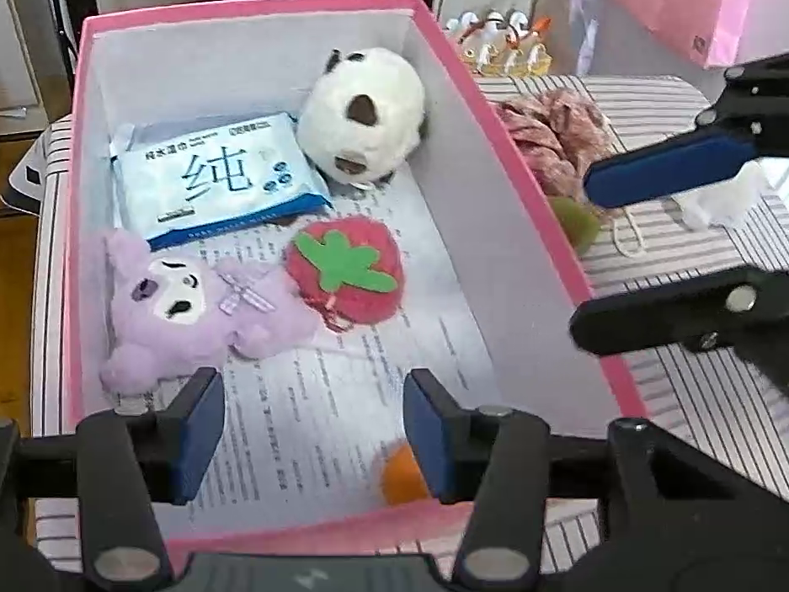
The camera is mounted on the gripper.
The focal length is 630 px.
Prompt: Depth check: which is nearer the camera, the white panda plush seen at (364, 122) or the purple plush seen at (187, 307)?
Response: the purple plush

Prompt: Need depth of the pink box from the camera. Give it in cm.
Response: 30.8cm

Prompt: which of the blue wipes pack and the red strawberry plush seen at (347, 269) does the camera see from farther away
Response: the blue wipes pack

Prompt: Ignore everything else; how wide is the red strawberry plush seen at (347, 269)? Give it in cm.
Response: 5.8cm

